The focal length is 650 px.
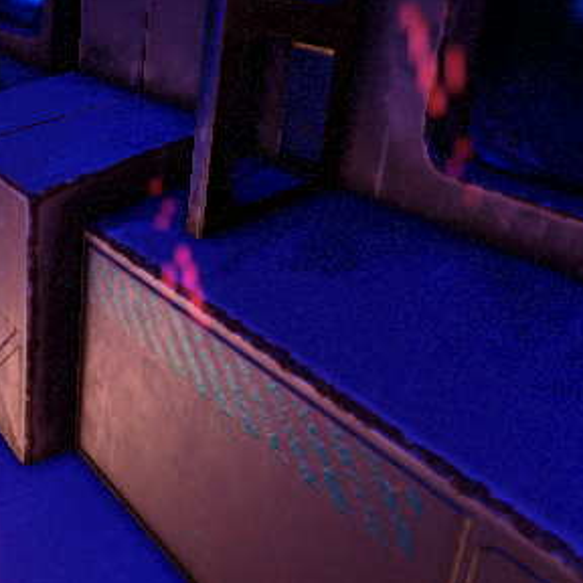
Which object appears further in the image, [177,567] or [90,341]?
[90,341]

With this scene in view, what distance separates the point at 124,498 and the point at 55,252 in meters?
0.64

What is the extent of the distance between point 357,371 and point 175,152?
2.85ft

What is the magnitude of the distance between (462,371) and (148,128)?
1.11 m

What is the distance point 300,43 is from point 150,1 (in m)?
0.63

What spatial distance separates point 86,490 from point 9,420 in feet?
0.97

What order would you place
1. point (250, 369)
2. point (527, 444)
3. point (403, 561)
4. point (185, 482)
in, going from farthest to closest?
point (185, 482), point (250, 369), point (403, 561), point (527, 444)

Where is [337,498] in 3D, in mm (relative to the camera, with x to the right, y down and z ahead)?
(74, 329, 1132)

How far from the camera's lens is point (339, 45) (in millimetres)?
1490

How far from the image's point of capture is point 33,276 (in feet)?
5.12

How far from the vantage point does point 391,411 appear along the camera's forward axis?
1048mm

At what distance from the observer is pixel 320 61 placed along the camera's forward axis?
1.53 meters

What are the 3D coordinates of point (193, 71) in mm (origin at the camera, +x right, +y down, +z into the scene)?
(-289, -648, 1815)

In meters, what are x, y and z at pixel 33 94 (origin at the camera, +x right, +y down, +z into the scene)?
(-0.86, -0.67, 2.08)

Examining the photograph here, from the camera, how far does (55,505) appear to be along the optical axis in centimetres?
170

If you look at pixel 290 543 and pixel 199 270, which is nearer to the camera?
pixel 290 543

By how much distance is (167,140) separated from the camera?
1.68 metres

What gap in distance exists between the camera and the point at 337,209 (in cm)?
157

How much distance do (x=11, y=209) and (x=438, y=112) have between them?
1.05 meters

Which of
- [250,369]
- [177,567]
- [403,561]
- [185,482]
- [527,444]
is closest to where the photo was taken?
[527,444]

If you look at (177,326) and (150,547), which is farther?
(150,547)

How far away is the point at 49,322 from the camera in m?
1.65

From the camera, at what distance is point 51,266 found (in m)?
1.58
